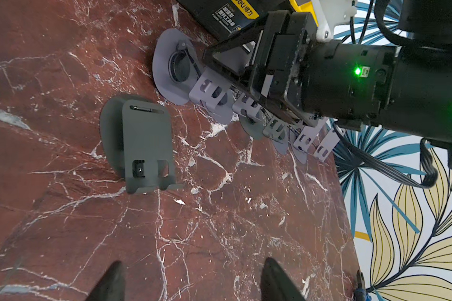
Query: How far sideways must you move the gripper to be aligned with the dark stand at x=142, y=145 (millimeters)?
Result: left 47
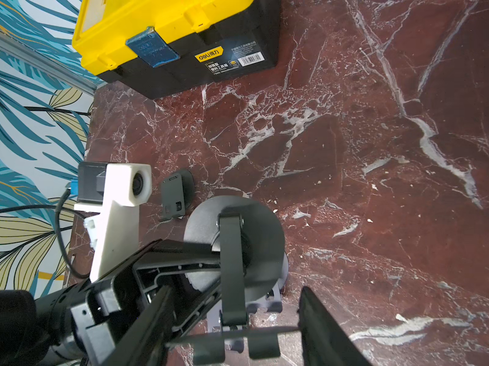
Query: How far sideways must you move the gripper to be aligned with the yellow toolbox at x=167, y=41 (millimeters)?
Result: left 102
